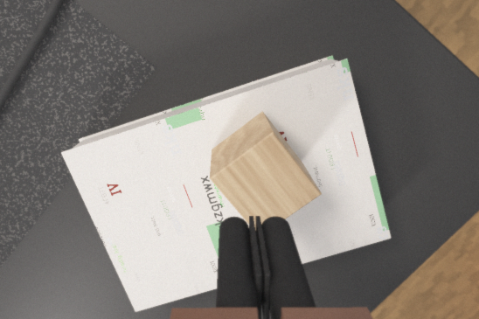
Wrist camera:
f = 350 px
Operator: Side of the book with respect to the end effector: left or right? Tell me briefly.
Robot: Left!
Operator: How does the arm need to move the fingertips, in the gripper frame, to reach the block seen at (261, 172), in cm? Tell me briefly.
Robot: 0.5 centimetres right, 1.8 centimetres up and 2.3 centimetres forward.
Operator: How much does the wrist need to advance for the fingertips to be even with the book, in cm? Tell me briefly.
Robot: 6.6 centimetres more.
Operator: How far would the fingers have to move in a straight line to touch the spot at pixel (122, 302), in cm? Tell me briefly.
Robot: roughly 17.1 centimetres
